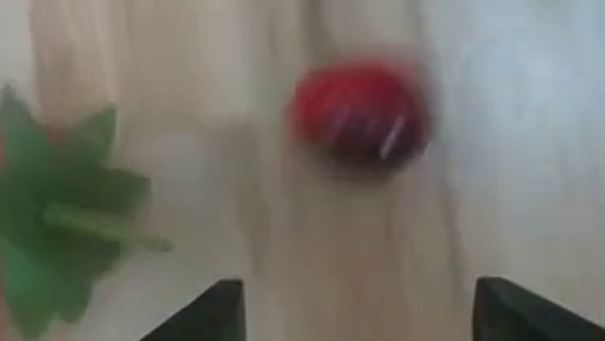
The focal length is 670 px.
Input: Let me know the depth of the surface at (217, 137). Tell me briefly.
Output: From the lens, the surface at (217, 137) is about 5.2 in away.
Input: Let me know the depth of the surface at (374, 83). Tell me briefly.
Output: From the lens, the surface at (374, 83) is about 4.7 in away.
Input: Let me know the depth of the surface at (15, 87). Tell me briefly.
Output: From the lens, the surface at (15, 87) is about 5.4 in away.
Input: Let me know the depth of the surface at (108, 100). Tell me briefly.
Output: From the lens, the surface at (108, 100) is about 5.3 in away.
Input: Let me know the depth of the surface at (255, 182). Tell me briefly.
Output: From the lens, the surface at (255, 182) is about 5.2 in away.
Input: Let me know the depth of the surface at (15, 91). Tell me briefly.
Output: From the lens, the surface at (15, 91) is about 5.4 in away.
